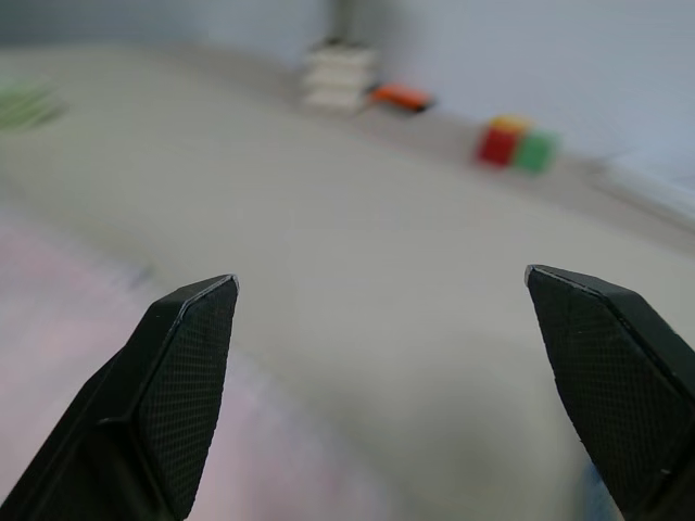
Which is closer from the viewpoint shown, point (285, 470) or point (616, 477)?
point (616, 477)

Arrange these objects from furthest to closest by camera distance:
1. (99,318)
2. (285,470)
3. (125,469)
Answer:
(99,318) → (285,470) → (125,469)

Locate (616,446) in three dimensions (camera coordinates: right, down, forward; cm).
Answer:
(4.4, 3.1, 6.9)

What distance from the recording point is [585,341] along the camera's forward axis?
0.078m

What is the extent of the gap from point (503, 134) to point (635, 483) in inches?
19.61

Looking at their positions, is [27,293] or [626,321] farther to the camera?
[27,293]

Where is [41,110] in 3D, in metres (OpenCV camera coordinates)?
(-0.320, -0.156, 0.444)

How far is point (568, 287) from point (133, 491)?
0.083m

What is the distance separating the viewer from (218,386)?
0.088 m

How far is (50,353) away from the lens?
0.207 metres

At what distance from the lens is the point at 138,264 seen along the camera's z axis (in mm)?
277

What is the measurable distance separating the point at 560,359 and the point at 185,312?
74 millimetres

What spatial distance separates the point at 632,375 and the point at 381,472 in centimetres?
14.3

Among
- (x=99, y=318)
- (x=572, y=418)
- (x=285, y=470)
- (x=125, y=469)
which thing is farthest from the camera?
(x=99, y=318)

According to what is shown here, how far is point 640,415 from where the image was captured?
0.064 meters

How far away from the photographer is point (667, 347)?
6.2 centimetres

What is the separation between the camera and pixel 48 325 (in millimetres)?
222

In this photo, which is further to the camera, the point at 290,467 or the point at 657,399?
the point at 290,467

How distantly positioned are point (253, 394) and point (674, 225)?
46.0 cm

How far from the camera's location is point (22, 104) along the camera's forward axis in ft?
1.390

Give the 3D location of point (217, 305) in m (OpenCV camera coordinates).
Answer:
(-0.027, 0.010, 0.090)

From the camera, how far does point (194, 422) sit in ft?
0.242
